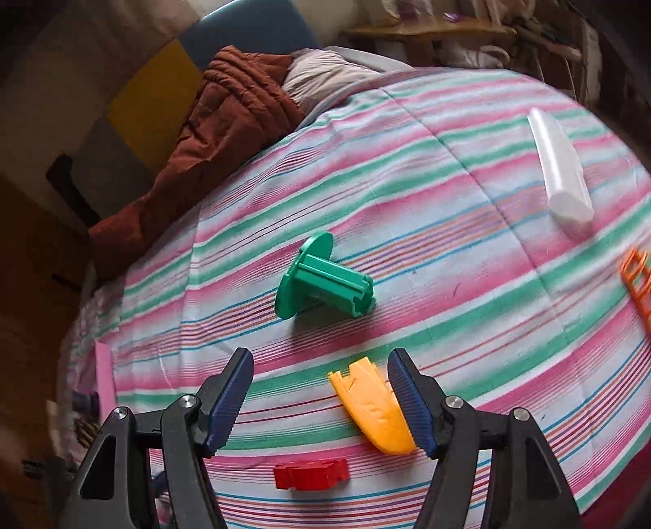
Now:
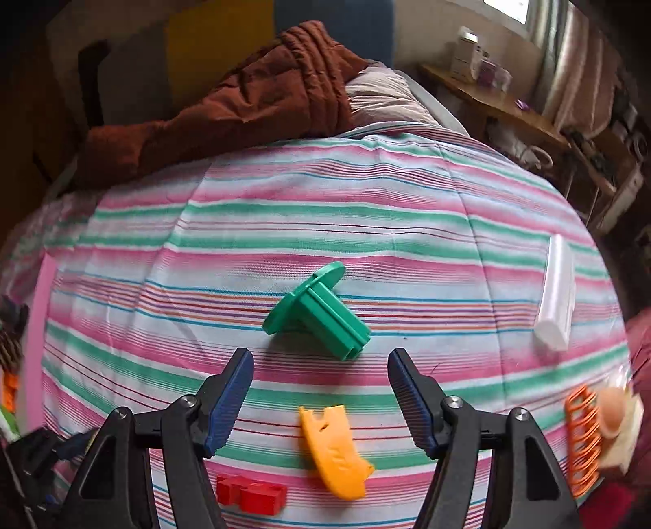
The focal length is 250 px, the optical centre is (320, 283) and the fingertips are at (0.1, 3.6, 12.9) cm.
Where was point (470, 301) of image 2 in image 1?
[469, 210]
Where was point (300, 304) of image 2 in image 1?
[300, 281]
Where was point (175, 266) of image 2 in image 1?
[201, 301]
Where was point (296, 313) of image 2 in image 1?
[302, 291]
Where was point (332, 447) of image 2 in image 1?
[367, 402]
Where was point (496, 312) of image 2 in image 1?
[501, 209]
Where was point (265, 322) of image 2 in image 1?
[276, 311]
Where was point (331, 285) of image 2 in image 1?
[326, 255]
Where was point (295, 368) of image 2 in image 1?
[322, 340]
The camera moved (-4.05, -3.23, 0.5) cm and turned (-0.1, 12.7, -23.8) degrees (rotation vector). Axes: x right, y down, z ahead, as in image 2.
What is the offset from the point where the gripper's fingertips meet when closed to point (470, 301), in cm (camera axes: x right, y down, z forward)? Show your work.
Same point in image 1: (469, 210)
Lens distortion: large, but it has little effect on this depth
Corrected for the turn = (469, 210) rotated by (0.1, -12.7, 23.8) degrees = (417, 266)
Parallax in x = 417 − 470 = -53 px
Pixels from centre = 417 − 320 = 97 px
Depth = (focal length × move right − pixels from centre × move ahead) / parallax = (250 × (-4.05) − 97 × 0.5) / (-53) = (-1012.5 − 48.5) / (-53) = -1061 / (-53) = 20.0 cm
Right of the camera ≈ 13.9 cm
Down from the camera ≈ 1.7 cm
From the fingertips = (right, down, depth) − fingertips = (13.9, 1.7, 20.0) − (0.1, 3.6, 12.9) = (13.8, -1.9, 7.1) cm
If I closed now, would that point be between the fingertips? no
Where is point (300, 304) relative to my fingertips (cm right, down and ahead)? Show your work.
Same point in image 1: (300, 281)
Lens distortion: small
Corrected for the turn = (300, 281) rotated by (0.1, -12.7, 23.8) degrees = (247, 261)
Parallax in x = 247 − 300 = -53 px
Pixels from centre = 247 − 320 = -73 px
Depth = (focal length × move right − pixels from centre × move ahead) / parallax = (250 × (-4.05) − (-73) × 0.5) / (-53) = (-1012.5 − (-36.5)) / (-53) = -976 / (-53) = 18.4 cm
Right of the camera = (x − centre x) × depth / focal length = (300 − 320) × 18.4 / 250 = -1.5 cm
Down from the camera = (y − centre y) × depth / focal length = (304 − 283) × 18.4 / 250 = 1.5 cm
From the fingertips = (right, down, depth) − fingertips = (-1.5, 1.5, 18.4) − (0.1, 3.6, 12.9) = (-1.6, -2.1, 5.5) cm
If I closed now, would that point be between the fingertips? no
